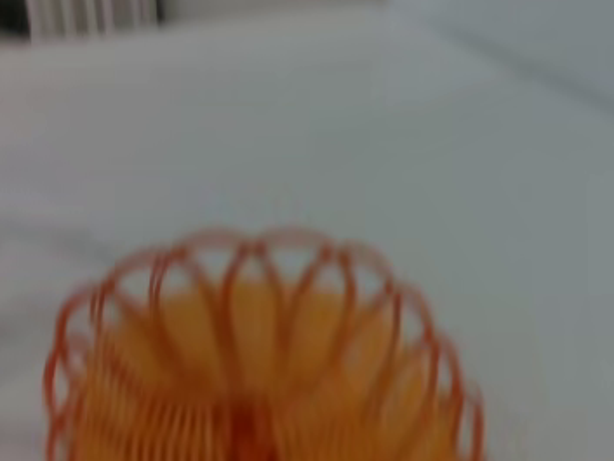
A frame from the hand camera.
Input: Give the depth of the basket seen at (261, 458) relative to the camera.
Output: 0.340 m
